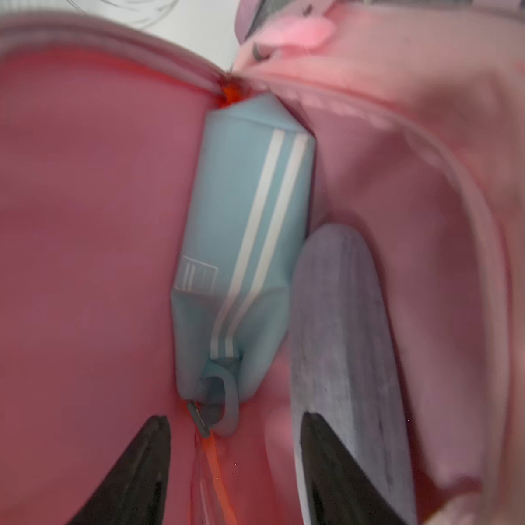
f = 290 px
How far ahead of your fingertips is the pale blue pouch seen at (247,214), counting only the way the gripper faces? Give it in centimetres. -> 11.0 centimetres
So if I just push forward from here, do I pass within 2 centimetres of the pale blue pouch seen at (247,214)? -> No
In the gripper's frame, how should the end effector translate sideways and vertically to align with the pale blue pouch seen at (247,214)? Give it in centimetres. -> Right: 1.1 centimetres, up: 3.1 centimetres
